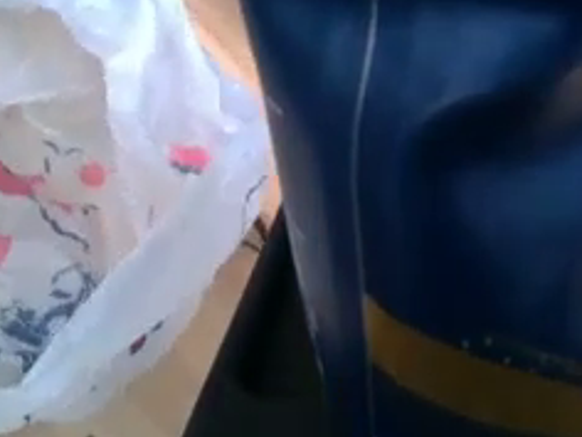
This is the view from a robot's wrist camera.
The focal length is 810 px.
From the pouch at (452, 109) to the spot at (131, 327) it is 0.266m.
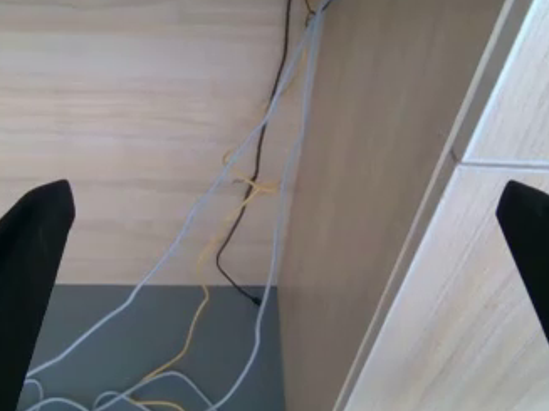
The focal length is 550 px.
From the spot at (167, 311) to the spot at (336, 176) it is 0.626m.
